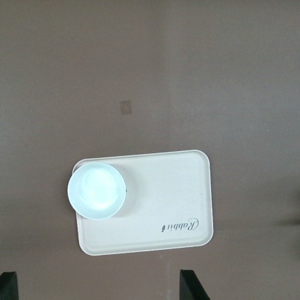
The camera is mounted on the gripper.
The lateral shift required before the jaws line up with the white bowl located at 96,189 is 0.036 m to the left.
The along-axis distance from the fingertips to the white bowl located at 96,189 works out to 0.431 m.
